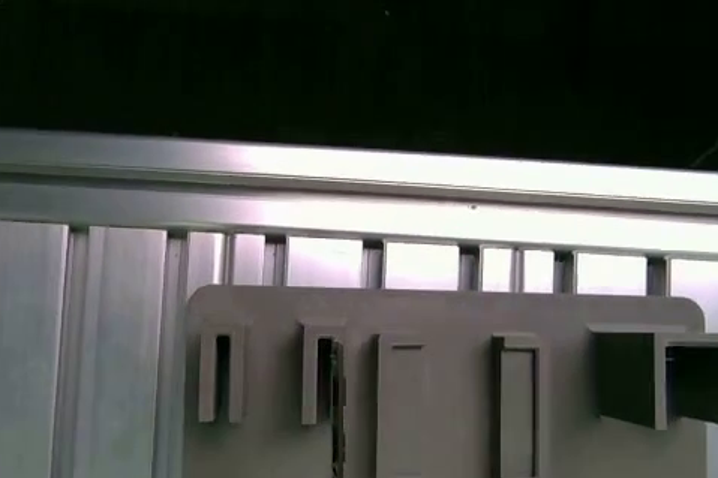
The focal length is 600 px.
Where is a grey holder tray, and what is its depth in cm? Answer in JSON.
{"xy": [526, 429], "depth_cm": 22.3}
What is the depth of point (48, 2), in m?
0.981
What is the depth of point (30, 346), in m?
0.233
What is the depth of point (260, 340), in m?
0.231
